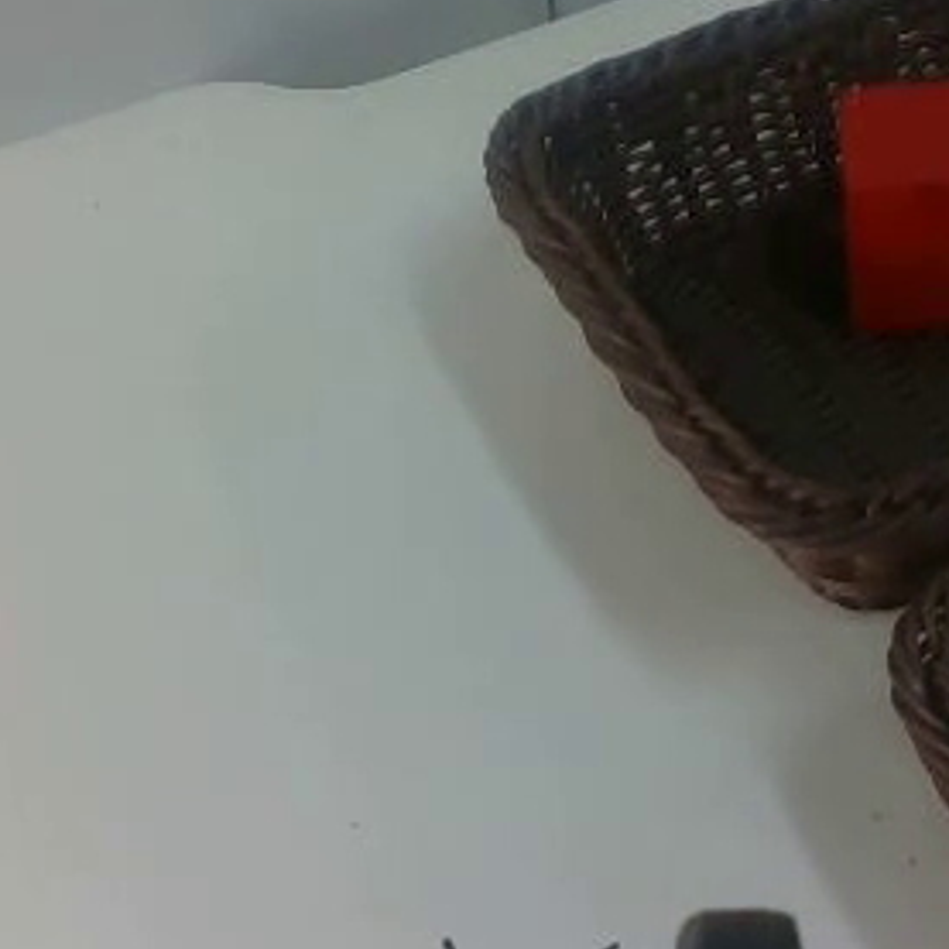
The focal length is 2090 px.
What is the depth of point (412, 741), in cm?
53.4
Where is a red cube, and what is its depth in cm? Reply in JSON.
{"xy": [940, 179], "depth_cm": 55.5}
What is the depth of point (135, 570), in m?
0.579
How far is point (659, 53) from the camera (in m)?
0.602
